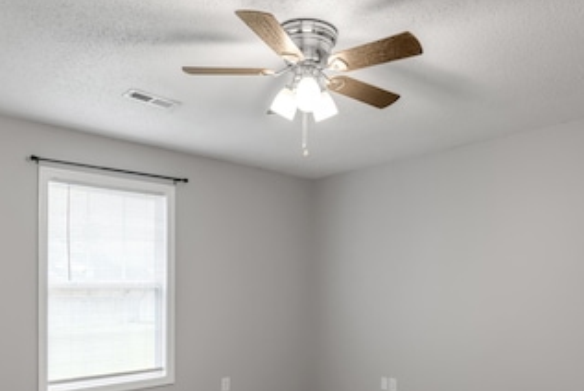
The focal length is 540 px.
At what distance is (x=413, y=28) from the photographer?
236 centimetres

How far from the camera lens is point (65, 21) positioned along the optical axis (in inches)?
94.5

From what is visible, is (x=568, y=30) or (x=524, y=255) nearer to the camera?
(x=568, y=30)

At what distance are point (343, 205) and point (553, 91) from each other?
2.46 meters

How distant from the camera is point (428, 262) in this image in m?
4.37

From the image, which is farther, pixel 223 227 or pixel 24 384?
pixel 223 227

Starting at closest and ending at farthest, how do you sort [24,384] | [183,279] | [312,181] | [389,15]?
1. [389,15]
2. [24,384]
3. [183,279]
4. [312,181]

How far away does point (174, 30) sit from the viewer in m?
2.44

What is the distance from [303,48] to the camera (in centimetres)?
239

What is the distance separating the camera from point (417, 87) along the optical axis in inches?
120

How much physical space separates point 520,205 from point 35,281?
135 inches

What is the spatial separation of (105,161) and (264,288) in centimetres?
181

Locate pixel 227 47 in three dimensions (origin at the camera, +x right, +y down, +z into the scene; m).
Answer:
(-0.29, -0.67, 2.57)

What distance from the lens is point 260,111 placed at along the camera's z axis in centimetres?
348

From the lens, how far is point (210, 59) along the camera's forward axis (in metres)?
2.74

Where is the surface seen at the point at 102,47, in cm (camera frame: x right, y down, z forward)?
(-87, -67, 264)

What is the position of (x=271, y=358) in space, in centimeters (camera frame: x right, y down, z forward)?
(-19, 156, 500)

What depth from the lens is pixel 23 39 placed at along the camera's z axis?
2586 millimetres

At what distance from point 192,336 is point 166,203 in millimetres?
1128

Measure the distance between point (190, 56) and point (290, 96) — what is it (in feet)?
1.96

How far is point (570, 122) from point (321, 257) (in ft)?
8.57

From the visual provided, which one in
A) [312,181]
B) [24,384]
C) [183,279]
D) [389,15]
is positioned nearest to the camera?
[389,15]

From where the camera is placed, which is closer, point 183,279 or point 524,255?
point 524,255
